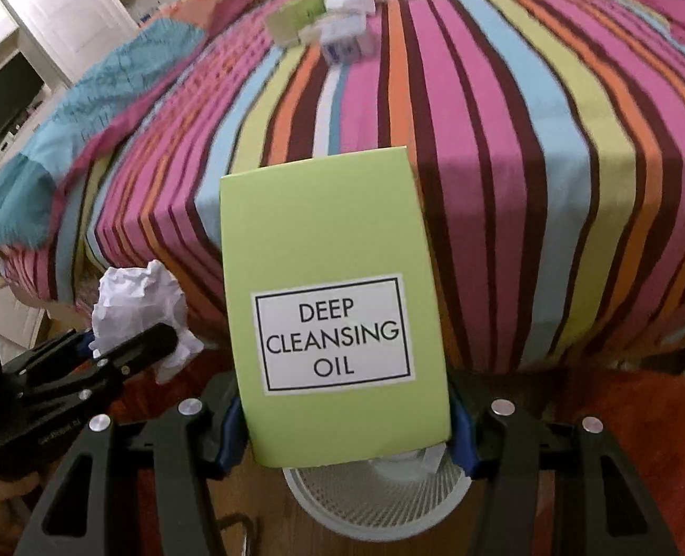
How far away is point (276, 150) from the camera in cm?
24.1

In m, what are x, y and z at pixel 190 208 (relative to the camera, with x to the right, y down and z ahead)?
(-0.139, -0.062, 0.267)

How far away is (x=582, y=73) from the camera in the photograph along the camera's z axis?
0.158 metres

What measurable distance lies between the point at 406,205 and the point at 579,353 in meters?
0.378

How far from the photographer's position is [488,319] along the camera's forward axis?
27.9 cm

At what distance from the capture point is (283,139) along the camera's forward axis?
0.243 meters

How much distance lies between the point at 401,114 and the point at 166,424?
0.724 feet

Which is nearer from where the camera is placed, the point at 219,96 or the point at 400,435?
the point at 400,435

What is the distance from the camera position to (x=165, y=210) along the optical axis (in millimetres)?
282

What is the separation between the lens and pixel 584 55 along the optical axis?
0.166 metres

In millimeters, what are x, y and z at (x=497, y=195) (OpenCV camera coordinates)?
(95, -50, 177)

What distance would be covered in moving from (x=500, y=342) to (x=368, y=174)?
11.76 inches

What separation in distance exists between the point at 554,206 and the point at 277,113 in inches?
9.37

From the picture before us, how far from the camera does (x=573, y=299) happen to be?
23.1cm

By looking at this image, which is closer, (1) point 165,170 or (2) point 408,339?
(2) point 408,339

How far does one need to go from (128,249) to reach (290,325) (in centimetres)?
36.2

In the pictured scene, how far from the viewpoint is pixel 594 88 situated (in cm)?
14.9

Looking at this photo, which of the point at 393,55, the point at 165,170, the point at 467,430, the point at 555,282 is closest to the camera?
the point at 467,430

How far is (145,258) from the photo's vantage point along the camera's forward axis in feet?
1.105

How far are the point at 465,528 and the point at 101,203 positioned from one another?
2.647 feet

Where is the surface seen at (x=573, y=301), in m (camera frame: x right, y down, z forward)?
(0.204, 0.024, 0.233)

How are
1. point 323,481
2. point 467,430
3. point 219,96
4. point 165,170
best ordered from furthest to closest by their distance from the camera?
point 323,481, point 219,96, point 165,170, point 467,430

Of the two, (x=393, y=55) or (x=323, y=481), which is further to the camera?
(x=323, y=481)
